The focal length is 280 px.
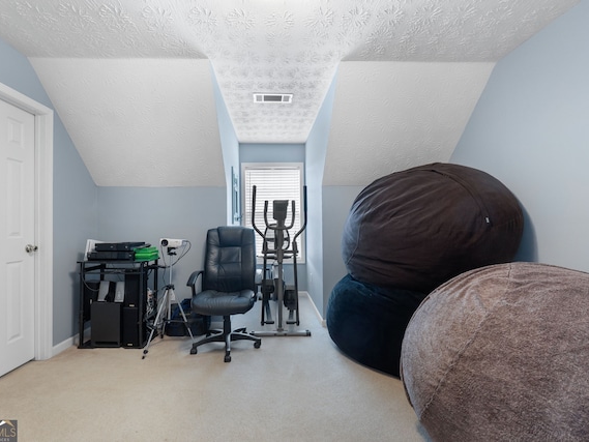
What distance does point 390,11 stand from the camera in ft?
6.17

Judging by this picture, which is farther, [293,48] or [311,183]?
[311,183]

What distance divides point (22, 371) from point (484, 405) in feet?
10.2

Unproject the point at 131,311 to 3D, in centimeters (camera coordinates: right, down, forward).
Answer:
(-155, 86, 261)

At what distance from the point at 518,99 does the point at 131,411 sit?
354 cm

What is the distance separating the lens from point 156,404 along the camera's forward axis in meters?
1.76

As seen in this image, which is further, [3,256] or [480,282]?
[3,256]

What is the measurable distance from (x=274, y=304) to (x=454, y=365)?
2955mm

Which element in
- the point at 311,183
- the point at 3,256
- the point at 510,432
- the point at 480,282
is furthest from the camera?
the point at 311,183

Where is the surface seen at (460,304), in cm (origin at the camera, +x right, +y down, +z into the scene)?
(70, 36, 123)

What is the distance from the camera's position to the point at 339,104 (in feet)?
8.71

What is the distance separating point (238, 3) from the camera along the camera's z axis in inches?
69.7

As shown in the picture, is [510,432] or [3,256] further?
[3,256]

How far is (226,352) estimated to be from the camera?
238 cm

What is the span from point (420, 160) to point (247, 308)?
93.7 inches

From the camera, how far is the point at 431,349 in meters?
1.22

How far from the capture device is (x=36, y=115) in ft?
7.81

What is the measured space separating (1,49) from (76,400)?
2.58 m

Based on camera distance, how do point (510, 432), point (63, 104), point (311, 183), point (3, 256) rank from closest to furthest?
point (510, 432) → point (3, 256) → point (63, 104) → point (311, 183)

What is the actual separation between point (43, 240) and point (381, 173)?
3341 mm

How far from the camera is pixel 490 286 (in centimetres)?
121

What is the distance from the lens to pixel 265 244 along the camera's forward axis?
3.17m

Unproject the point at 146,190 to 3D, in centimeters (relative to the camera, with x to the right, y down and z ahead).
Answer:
(-171, -35, 316)
